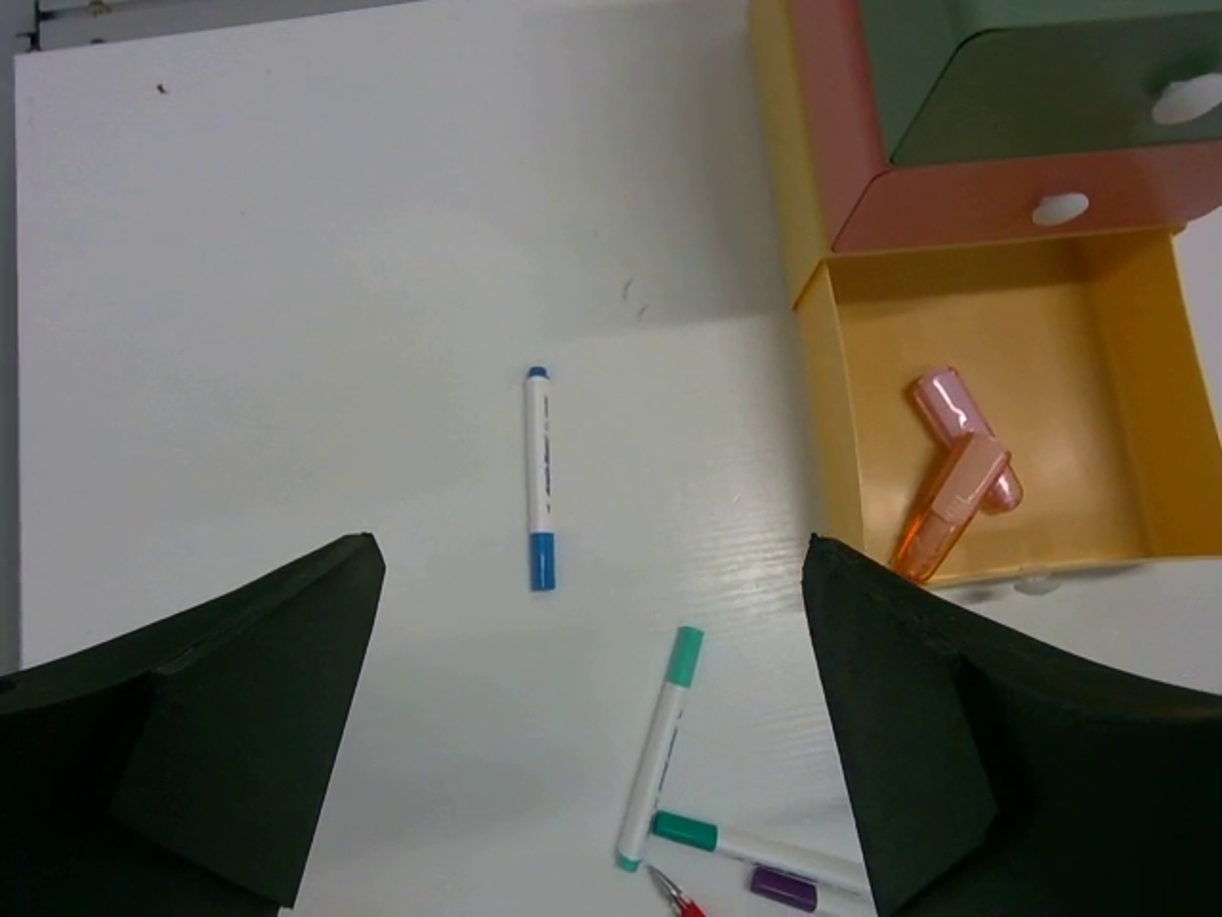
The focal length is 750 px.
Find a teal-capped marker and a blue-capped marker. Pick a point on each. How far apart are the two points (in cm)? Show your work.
Teal-capped marker: pixel (684, 654), depth ≈ 38.7 cm
Blue-capped marker: pixel (541, 530), depth ≈ 39.7 cm
Gap across the image ≈ 9.8 cm
Depth gap = 39.7 - 38.7 = 1.0 cm
Distance = √(gap across the image² + depth gap²) = √(9.8² + 1.0²) = 9.9 cm
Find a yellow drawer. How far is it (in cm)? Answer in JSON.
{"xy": [1066, 335], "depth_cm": 42.8}
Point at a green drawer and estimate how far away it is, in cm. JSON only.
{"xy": [978, 77], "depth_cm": 23.6}
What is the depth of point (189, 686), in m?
0.085
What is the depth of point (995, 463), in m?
0.390
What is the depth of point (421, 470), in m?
0.410
